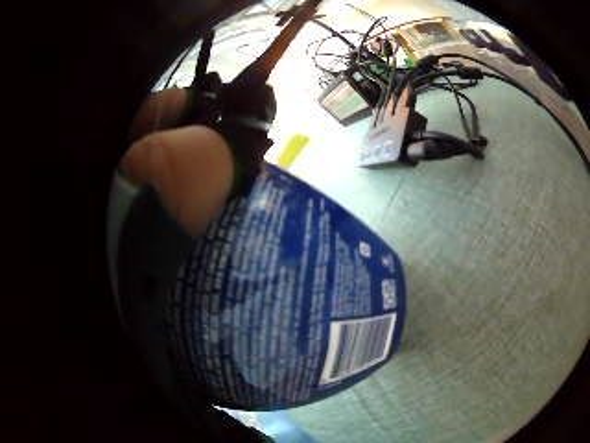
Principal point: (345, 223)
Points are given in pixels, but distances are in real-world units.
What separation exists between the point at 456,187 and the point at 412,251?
0.059 meters

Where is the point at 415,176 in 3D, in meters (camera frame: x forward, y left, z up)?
(0.118, -0.060, 0.041)

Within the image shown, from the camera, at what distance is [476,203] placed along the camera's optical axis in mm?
75

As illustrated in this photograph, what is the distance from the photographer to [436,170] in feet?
0.341

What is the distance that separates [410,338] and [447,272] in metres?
0.053

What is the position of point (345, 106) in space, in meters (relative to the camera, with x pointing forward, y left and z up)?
(0.260, 0.000, 0.251)

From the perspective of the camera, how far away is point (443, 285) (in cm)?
7.8

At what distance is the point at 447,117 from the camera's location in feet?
0.344

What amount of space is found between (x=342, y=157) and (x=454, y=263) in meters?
0.221

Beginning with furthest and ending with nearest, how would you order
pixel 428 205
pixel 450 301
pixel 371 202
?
pixel 371 202 → pixel 428 205 → pixel 450 301

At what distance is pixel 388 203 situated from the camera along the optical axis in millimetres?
133

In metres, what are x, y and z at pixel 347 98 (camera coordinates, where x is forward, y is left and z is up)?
(0.238, -0.003, 0.252)

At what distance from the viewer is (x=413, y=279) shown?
9.5cm

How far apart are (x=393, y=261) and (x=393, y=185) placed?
0.072m

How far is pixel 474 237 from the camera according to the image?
0.236 feet

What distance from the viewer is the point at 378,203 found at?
141 mm

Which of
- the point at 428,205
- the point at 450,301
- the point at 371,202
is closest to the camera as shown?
the point at 450,301

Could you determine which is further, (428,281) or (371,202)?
(371,202)

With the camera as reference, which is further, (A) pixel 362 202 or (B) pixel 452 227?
(A) pixel 362 202

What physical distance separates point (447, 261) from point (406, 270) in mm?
31

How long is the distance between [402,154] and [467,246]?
0.236 ft

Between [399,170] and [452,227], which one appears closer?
[452,227]

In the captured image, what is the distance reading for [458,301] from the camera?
0.067 metres
